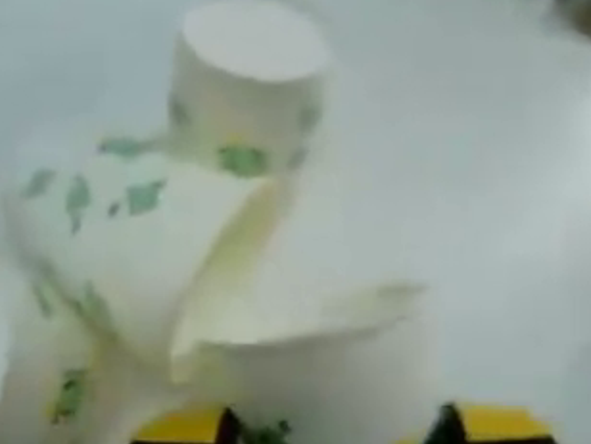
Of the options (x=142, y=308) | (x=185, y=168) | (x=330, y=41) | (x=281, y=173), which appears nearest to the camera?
(x=142, y=308)

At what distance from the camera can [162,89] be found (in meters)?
0.206

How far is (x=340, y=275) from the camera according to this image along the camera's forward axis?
17.9 centimetres

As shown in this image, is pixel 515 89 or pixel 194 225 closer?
pixel 194 225

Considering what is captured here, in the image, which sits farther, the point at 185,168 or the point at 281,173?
the point at 281,173

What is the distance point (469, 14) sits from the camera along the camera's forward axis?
329 mm

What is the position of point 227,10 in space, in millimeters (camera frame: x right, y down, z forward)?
(-23, -69, 120)

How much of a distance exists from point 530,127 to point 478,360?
188 millimetres

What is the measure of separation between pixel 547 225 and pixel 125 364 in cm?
24.5

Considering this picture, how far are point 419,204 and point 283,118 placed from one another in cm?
11.0

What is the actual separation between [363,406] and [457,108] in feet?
0.743

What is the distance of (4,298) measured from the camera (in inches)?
2.93

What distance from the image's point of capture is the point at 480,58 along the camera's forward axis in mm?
292

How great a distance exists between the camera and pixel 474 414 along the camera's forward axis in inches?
3.39

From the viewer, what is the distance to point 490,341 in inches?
7.03

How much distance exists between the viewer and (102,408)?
0.132 meters

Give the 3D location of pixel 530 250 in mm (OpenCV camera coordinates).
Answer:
(136, 16, 210)
